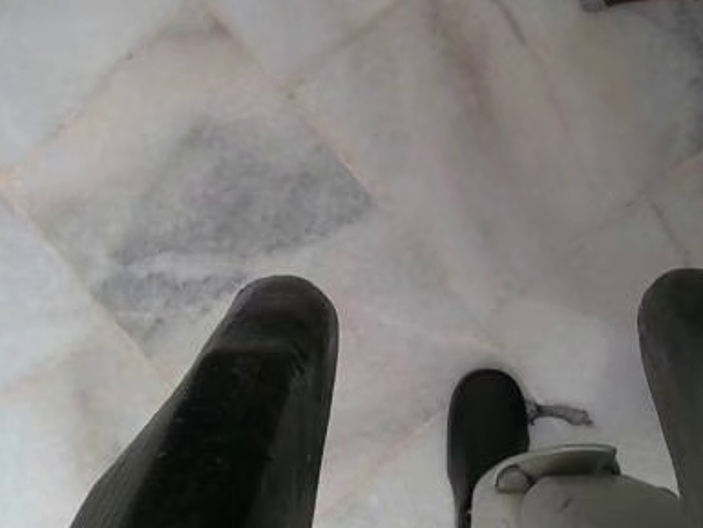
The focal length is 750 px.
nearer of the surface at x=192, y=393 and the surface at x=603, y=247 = surface at x=192, y=393
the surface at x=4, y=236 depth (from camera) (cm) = 71.8
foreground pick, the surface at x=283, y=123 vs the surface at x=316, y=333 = surface at x=316, y=333
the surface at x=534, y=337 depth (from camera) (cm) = 65.1
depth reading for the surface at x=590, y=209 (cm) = 65.4
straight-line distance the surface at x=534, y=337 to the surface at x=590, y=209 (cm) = 12.4
